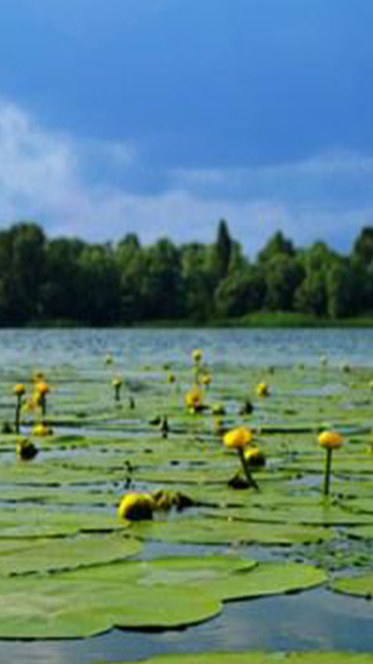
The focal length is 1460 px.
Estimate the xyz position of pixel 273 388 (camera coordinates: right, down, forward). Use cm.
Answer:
(128, 83, 2206)

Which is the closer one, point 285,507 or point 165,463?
point 285,507

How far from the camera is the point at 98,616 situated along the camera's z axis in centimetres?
525

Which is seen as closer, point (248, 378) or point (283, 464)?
point (283, 464)

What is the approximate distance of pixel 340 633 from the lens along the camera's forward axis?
209 inches

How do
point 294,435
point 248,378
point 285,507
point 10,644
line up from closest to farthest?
point 10,644 → point 285,507 → point 294,435 → point 248,378

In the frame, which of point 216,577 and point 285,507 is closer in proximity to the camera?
point 216,577

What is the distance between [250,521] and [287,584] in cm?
179

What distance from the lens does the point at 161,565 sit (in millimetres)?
6328

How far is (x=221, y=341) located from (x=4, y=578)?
199 feet

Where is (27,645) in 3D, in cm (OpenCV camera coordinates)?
(-53, 103, 497)

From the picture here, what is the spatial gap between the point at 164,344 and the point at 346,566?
5131cm

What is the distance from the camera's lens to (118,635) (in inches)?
203

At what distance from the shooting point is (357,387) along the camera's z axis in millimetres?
22859

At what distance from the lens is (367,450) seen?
12.2 metres

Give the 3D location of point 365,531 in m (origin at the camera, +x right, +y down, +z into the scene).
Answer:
(0.89, 0.98, 7.51)

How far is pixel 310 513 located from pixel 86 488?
1734 mm

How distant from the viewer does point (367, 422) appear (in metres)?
15.3

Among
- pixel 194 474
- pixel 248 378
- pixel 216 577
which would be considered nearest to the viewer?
pixel 216 577

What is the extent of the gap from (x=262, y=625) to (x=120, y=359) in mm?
32244

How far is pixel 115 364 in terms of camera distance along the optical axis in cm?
3322

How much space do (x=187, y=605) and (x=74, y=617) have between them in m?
0.47

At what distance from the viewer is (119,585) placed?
5.78 meters
